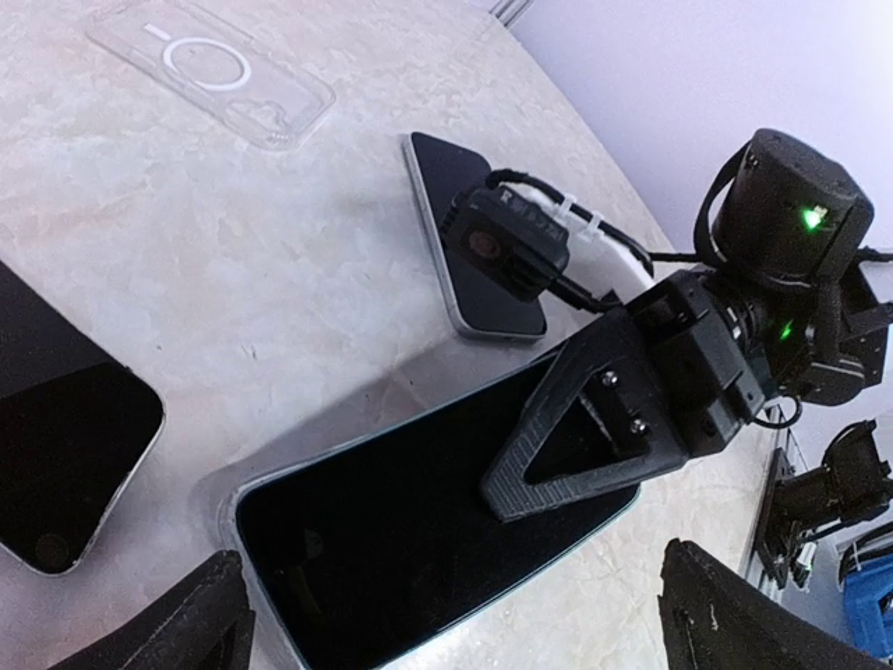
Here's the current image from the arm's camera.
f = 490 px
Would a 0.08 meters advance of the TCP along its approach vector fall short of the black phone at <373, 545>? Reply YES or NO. NO
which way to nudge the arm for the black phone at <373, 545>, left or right left
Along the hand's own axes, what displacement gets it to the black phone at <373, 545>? left by 0.025 meters / down by 0.035 meters / forward by 0.039 meters
